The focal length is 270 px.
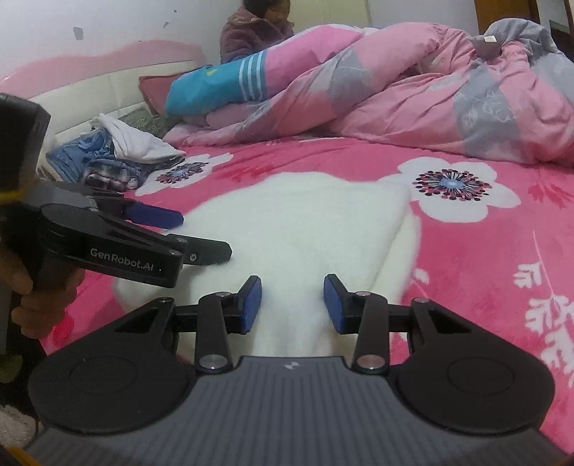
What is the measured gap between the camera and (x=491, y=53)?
502mm

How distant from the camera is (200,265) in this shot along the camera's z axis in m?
0.172

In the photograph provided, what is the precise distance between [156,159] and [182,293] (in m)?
0.653

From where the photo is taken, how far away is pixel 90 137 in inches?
24.48

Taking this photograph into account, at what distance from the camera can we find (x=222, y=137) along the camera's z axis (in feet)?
2.469

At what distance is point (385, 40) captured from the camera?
61.4cm

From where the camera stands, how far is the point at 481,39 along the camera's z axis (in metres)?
0.492

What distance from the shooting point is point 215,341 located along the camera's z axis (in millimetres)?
64

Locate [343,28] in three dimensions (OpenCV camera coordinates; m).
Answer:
(0.167, -0.633, 0.698)

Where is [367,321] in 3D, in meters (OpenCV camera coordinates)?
(0.023, 0.031, 0.076)

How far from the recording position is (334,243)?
17.6cm

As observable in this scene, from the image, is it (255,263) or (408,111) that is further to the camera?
(408,111)

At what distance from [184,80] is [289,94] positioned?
442 mm

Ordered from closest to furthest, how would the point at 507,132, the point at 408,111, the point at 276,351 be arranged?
the point at 276,351 → the point at 507,132 → the point at 408,111

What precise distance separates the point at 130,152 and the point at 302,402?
727 millimetres

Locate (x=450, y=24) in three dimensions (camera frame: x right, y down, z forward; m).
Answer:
(1.380, -1.714, 1.536)

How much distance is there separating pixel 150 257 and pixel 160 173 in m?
0.637

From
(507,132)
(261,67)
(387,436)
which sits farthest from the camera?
(261,67)

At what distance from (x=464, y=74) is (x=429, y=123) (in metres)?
0.268

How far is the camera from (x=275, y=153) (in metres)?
0.631

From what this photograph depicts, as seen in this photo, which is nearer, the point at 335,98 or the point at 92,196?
the point at 92,196

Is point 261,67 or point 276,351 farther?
point 261,67

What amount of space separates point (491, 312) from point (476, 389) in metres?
0.176
